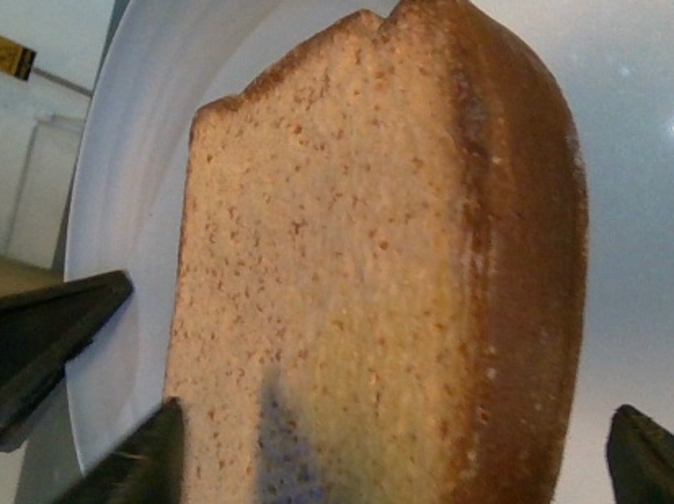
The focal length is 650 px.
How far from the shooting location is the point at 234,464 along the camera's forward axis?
128mm

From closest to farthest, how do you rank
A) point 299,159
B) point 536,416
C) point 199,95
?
point 536,416, point 299,159, point 199,95

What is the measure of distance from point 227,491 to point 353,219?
64 millimetres

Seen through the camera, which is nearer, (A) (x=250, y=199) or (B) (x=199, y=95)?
(A) (x=250, y=199)

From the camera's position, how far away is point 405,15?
9.5cm

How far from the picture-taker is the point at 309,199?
0.385 feet

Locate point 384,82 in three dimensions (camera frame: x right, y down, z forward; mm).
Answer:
(7, -26, 99)

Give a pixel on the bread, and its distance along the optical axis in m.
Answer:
(374, 305), 0.091 m

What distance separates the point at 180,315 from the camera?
0.580 feet

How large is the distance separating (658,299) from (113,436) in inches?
11.96

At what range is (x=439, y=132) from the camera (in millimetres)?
83

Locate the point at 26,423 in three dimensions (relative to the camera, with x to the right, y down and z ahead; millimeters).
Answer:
(-117, 64, 241)

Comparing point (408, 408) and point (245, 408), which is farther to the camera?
point (245, 408)

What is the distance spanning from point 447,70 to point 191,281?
0.107 metres

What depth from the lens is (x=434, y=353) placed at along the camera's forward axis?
0.077 m

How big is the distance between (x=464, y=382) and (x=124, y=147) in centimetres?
20.9

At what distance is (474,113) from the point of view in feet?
0.261

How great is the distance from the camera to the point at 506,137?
0.252 feet
